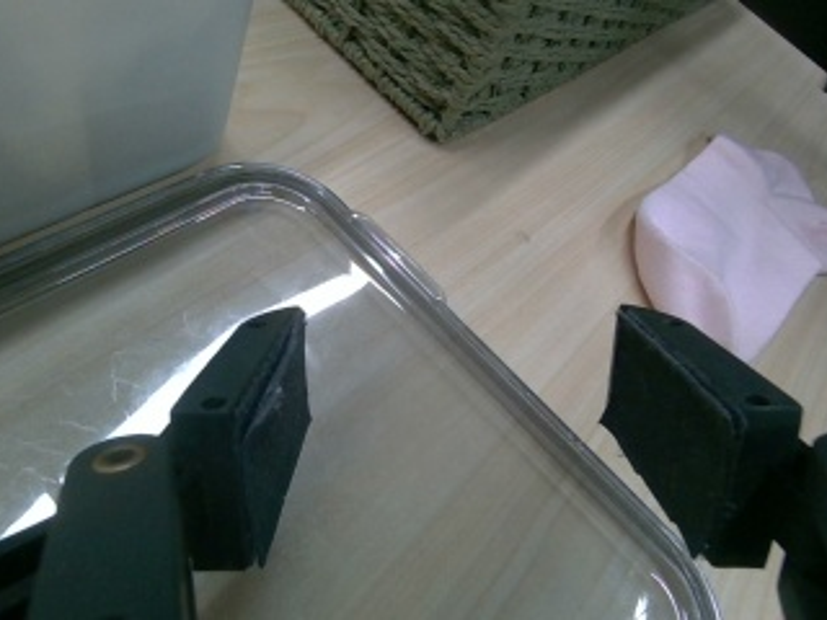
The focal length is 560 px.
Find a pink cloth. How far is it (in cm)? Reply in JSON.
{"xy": [737, 238], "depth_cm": 26.6}
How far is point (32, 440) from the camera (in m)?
0.12
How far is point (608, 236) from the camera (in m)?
0.23
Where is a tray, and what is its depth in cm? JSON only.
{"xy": [461, 517], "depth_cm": 14.8}
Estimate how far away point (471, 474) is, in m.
0.16
